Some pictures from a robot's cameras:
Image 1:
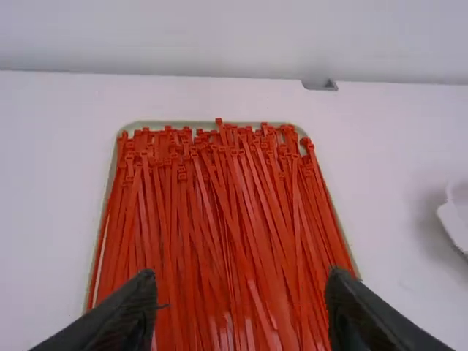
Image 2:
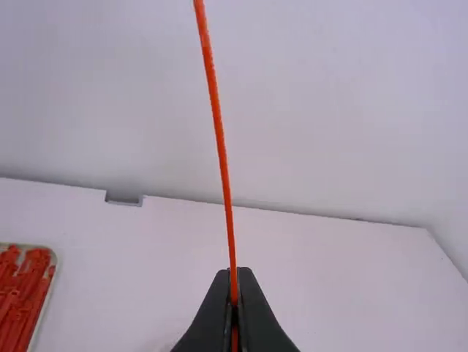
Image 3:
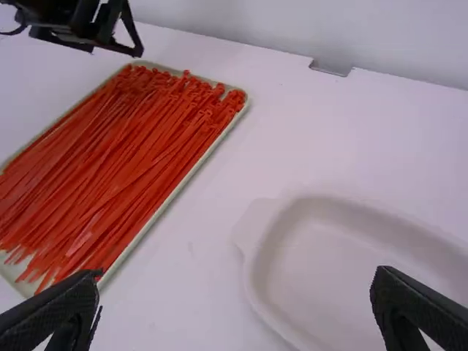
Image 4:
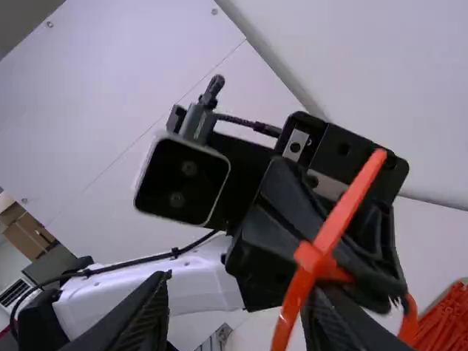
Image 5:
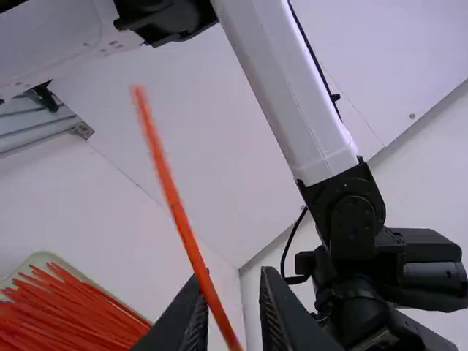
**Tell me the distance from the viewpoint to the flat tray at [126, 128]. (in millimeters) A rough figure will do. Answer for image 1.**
380 mm

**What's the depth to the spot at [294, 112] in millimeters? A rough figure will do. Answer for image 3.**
413 mm

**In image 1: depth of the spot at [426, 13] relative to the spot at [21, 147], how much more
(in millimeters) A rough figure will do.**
134 mm

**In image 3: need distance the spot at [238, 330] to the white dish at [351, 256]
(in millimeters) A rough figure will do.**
129 mm

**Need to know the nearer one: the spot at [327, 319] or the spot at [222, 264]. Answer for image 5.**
the spot at [327, 319]

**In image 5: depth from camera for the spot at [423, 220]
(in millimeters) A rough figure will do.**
650 mm

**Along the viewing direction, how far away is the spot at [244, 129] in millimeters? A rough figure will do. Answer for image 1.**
407 mm

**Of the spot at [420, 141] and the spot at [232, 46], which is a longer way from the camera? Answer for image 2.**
the spot at [420, 141]

